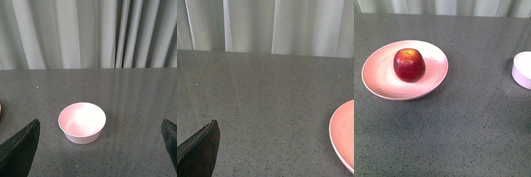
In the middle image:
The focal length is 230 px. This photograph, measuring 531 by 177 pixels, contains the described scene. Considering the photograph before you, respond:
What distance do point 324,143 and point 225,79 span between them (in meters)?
0.328

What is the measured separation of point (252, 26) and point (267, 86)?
229 millimetres

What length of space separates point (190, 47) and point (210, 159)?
0.748 metres

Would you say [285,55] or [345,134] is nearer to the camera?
[345,134]

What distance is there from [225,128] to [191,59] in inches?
14.12

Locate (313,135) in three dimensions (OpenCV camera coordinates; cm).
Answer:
(9.2, 9.0, 42.3)

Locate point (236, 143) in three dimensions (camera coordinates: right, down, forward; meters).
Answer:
(-0.053, 0.100, 0.421)

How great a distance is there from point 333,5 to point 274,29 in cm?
18.4

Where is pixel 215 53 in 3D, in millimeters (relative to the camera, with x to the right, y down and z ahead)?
(-167, -120, 771)

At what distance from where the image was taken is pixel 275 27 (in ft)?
2.199

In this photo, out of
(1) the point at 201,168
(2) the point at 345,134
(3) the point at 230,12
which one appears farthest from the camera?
(3) the point at 230,12

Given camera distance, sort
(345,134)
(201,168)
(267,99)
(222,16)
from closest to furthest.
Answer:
1. (201,168)
2. (345,134)
3. (267,99)
4. (222,16)

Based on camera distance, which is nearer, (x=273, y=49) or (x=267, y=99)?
(x=267, y=99)

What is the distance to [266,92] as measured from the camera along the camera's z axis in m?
0.554

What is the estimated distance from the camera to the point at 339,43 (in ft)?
2.213

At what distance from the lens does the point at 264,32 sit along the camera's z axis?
71.3 centimetres

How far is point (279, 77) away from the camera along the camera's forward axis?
61.2 centimetres

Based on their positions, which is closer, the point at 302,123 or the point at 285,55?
the point at 302,123

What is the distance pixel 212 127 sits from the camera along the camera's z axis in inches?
3.80

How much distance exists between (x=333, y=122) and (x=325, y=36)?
0.339m

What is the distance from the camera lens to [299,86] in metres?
0.569

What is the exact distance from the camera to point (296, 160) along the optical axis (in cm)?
37.9

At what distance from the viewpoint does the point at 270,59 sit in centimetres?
71.1
